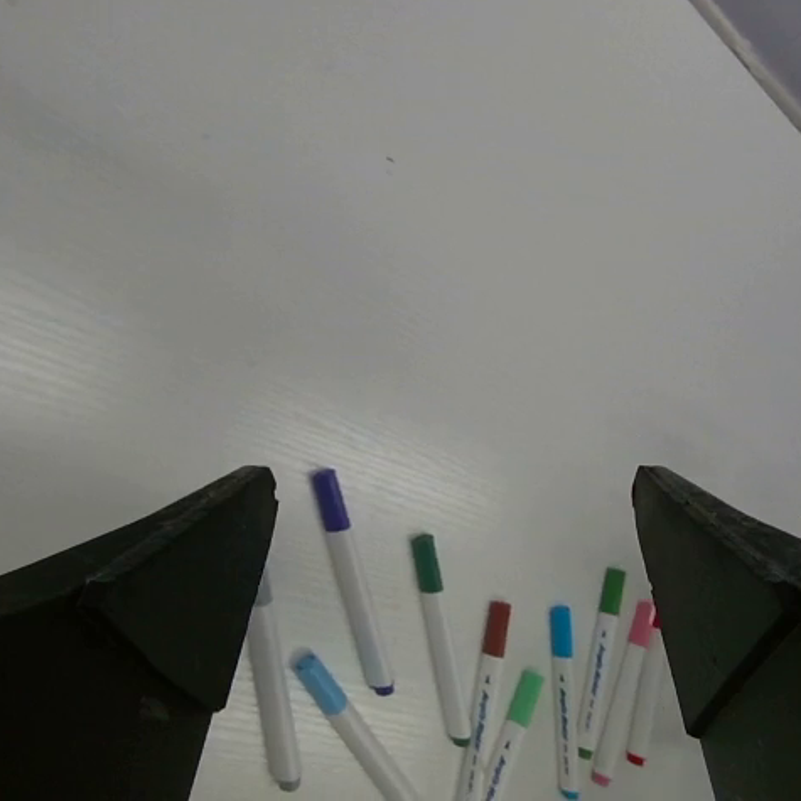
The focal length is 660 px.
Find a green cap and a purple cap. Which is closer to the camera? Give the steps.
Green cap: at (525, 700), depth: about 39.4 cm
Purple cap: at (326, 481), depth: about 32.4 cm
Compare the depths: 32.4 < 39.4
Answer: purple cap
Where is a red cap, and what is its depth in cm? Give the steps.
Location: (494, 641)
Edges: (492, 654), (501, 602)
Apparent size = sqrt((501 - 492)^2 + (654 - 602)^2) = 53 px
Physical size: about 2.9 cm
Depth = focal length * physical size / apparent size = 660 * 2.9 / 53 = 36.1 cm
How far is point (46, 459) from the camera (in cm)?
26.1
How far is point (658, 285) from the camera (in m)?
0.478
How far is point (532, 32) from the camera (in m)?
0.414
